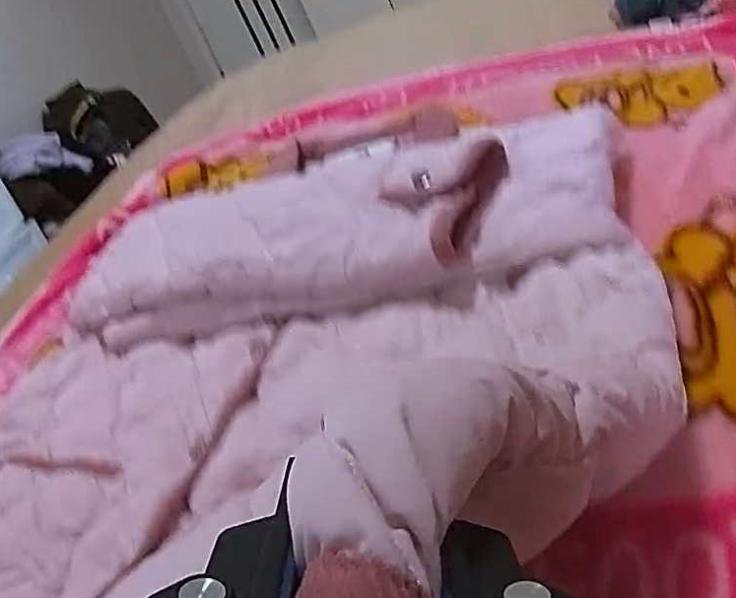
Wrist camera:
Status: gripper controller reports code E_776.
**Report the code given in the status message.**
The reported code is E_776.

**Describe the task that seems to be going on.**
Folding a quilted garment

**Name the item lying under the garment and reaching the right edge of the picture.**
It is a pink blanket with yellow cartoon animals printed on it.

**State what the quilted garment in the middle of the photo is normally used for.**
It is normally worn to keep a person warm.

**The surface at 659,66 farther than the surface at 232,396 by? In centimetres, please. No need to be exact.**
The surface at 659,66 sits 26 cm further back.

